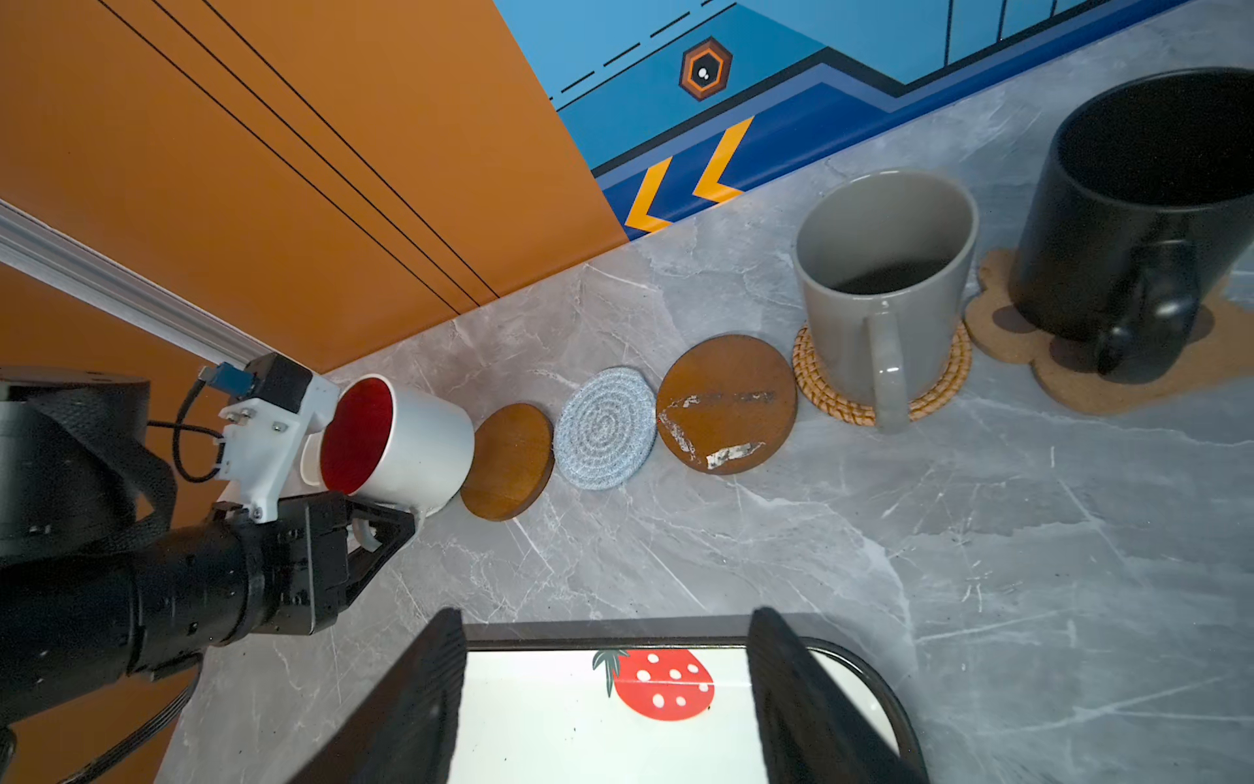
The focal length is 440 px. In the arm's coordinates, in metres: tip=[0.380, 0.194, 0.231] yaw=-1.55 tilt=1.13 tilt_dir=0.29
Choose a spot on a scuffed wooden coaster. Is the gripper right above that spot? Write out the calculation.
Scuffed wooden coaster: pixel (729, 390)
Spot straight below the gripper: (790, 669)
Error right in the picture ≈ -0.004 m
Error up in the picture ≈ 0.172 m
Picture right, in the arm's axes = (cos(yaw), sin(yaw)) = (cos(-1.55), sin(-1.55)) = (0.021, -1.000)
Picture up, in the arm's axes = (-sin(yaw), cos(yaw)) = (1.000, 0.021)
Move = error right × picture right + error up × picture up = -0.004 × (0.021, -1.000) + 0.172 × (1.000, 0.021) = (0.172, 0.008) m
Target = tip + move = (0.380, 0.194) + (0.172, 0.008) = (0.552, 0.202) m
Distance to move = √(0.172² + 0.008²) = 0.172 m
Lined up (within 0.02 m)? 0.172 ≥ 0.02, so no
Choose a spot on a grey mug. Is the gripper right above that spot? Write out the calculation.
Grey mug: pixel (885, 238)
Spot straight below the gripper: (790, 669)
Error right in the picture ≈ 0.112 m
Error up in the picture ≈ 0.194 m
Picture right, in the arm's axes = (cos(yaw), sin(yaw)) = (cos(-1.55), sin(-1.55)) = (0.021, -1.000)
Picture up, in the arm's axes = (-sin(yaw), cos(yaw)) = (1.000, 0.021)
Move = error right × picture right + error up × picture up = 0.112 × (0.021, -1.000) + 0.194 × (1.000, 0.021) = (0.196, -0.108) m
Target = tip + move = (0.380, 0.194) + (0.196, -0.108) = (0.576, 0.086) m
Distance to move = √(0.196² + (-0.108)²) = 0.224 m
Lined up (within 0.02 m)? 0.224 ≥ 0.02, so no
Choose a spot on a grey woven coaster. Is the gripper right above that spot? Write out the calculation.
Grey woven coaster: pixel (607, 428)
Spot straight below the gripper: (790, 669)
Error right in the picture ≈ -0.114 m
Error up in the picture ≈ 0.170 m
Picture right, in the arm's axes = (cos(yaw), sin(yaw)) = (cos(-1.55), sin(-1.55)) = (0.021, -1.000)
Picture up, in the arm's axes = (-sin(yaw), cos(yaw)) = (1.000, 0.021)
Move = error right × picture right + error up × picture up = -0.114 × (0.021, -1.000) + 0.170 × (1.000, 0.021) = (0.168, 0.118) m
Target = tip + move = (0.380, 0.194) + (0.168, 0.118) = (0.548, 0.312) m
Distance to move = √(0.168² + 0.118²) = 0.205 m
Lined up (within 0.02 m)? 0.205 ≥ 0.02, so no
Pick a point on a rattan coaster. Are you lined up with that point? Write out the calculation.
Rattan coaster: pixel (859, 415)
Spot straight below the gripper: (790, 669)
Error right in the picture ≈ 0.076 m
Error up in the picture ≈ 0.134 m
Picture right, in the arm's axes = (cos(yaw), sin(yaw)) = (cos(-1.55), sin(-1.55)) = (0.021, -1.000)
Picture up, in the arm's axes = (-sin(yaw), cos(yaw)) = (1.000, 0.021)
Move = error right × picture right + error up × picture up = 0.076 × (0.021, -1.000) + 0.134 × (1.000, 0.021) = (0.136, -0.073) m
Target = tip + move = (0.380, 0.194) + (0.136, -0.073) = (0.516, 0.121) m
Distance to move = √(0.136² + (-0.073)²) = 0.154 m
Lined up (within 0.02 m)? 0.154 ≥ 0.02, so no
